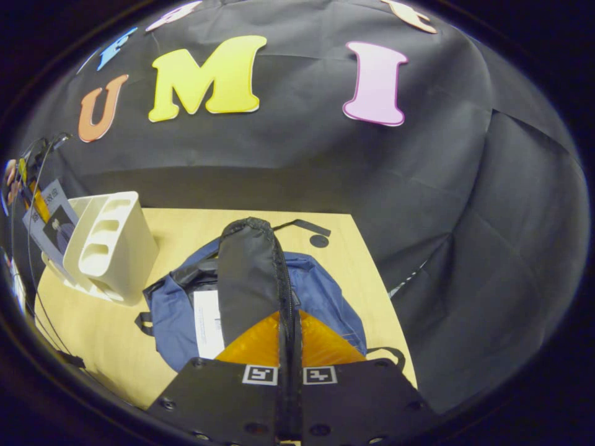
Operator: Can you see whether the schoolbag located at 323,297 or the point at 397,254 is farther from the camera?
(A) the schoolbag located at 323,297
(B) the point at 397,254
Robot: (B)
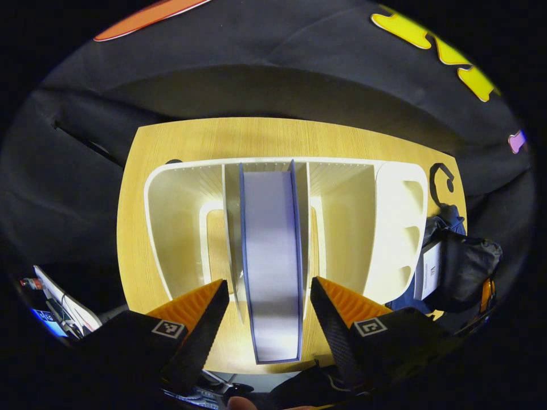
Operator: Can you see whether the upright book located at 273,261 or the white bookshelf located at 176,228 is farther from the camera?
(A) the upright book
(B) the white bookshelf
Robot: (B)
